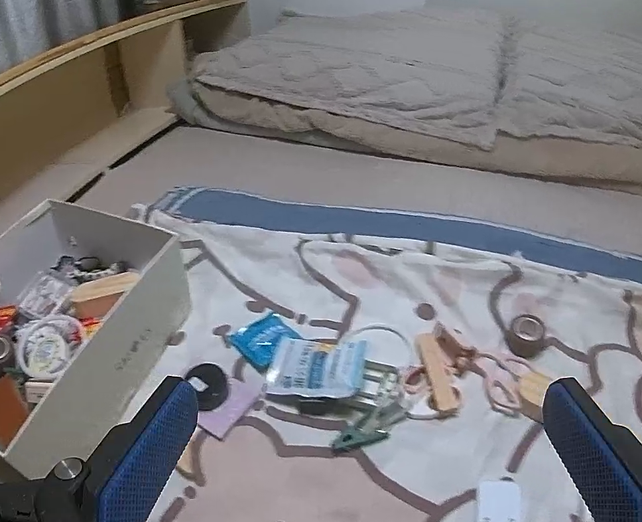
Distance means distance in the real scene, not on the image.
| dist the point at (516, 320) to the point at (468, 61) | 24.1 inches. |
| depth of the point at (468, 61) | 29.7 inches. |
| distance from camera to the point at (398, 17) | 35.0 inches. |
| the point at (567, 347) distance from lens | 15.0 inches. |
| the point at (256, 105) depth from viewpoint | 34.1 inches. |
| foreground pick, the point at (511, 25) vs the point at (108, 219) | The point at (108, 219). |
| the point at (516, 320) depth estimate | 15.7 inches. |
